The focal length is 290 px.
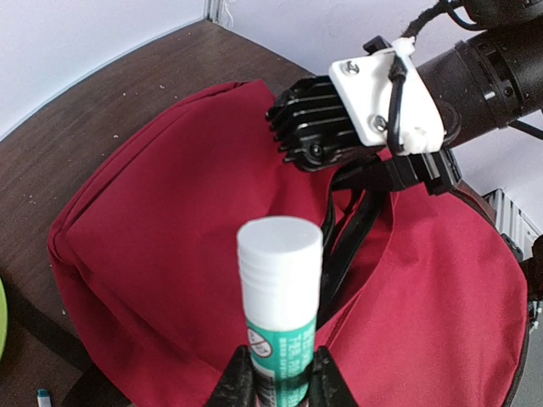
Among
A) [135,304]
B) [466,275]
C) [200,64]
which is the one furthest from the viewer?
[200,64]

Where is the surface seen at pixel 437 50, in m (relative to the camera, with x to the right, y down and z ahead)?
(0.261, -0.266, 0.368)

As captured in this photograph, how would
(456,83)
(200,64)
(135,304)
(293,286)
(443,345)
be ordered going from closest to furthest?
1. (293,286)
2. (456,83)
3. (135,304)
4. (443,345)
5. (200,64)

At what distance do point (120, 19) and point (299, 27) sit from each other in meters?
0.333

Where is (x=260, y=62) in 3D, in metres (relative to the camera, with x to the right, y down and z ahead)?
(-0.031, -0.264, 0.455)

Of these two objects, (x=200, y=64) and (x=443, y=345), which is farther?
(x=200, y=64)

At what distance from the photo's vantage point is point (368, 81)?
0.106 m

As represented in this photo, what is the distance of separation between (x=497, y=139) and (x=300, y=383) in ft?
1.754

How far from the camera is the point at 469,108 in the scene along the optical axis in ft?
0.406

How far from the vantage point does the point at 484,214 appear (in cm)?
24.9

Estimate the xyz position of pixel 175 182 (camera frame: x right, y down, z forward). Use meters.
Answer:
(-0.069, -0.020, 0.181)

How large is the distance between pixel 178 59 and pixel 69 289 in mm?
400

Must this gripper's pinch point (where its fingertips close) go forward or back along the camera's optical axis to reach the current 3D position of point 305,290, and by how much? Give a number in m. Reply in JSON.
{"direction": "back", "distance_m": 0.031}

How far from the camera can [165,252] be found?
158mm

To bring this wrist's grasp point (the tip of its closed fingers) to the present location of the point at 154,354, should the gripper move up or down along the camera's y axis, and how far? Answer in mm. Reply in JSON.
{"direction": "down", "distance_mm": 44}

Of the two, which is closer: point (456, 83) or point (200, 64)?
point (456, 83)

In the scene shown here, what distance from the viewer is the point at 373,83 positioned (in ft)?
0.353

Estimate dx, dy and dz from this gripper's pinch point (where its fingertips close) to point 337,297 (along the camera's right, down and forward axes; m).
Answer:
(0.034, -0.002, 0.072)

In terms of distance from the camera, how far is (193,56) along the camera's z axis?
42.9cm

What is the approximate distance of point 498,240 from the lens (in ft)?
0.744

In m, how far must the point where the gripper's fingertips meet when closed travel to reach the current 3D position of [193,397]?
0.112

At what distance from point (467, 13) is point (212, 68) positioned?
407 mm

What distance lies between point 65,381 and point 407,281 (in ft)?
1.043

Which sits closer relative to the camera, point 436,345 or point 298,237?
point 298,237

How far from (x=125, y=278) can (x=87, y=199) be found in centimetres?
7.6

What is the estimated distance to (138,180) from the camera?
6.98 inches

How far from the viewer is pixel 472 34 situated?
1.030ft
